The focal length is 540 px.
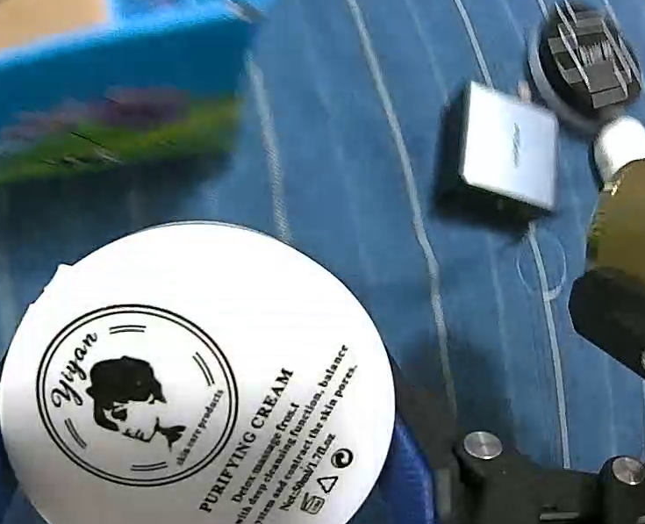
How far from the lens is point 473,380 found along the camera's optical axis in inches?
10.33

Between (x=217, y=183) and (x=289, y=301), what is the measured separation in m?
0.170

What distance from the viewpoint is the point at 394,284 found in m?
0.259

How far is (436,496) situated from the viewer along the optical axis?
7.8 cm

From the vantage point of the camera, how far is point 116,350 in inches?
3.18

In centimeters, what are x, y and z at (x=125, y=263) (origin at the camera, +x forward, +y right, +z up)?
(8.3, -3.1, -0.1)

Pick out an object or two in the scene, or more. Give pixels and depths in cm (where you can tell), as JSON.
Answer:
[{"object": "open blue cardboard box", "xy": [156, 55]}, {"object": "white cream jar", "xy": [196, 402], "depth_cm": 8.4}]

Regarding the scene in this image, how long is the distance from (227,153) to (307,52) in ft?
0.233

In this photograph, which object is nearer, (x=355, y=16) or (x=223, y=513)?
(x=223, y=513)

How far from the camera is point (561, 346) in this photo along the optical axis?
0.899ft

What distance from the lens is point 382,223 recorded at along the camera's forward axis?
262mm

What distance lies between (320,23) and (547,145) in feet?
0.451

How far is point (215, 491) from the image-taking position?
85 millimetres

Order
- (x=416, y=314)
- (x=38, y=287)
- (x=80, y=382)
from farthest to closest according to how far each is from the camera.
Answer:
(x=416, y=314) > (x=38, y=287) > (x=80, y=382)

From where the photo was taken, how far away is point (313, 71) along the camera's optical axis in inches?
10.45

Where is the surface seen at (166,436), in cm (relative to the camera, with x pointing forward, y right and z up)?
(8.3, -2.4, -2.9)

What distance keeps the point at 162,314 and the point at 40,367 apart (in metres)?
0.023

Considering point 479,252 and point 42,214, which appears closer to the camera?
point 42,214
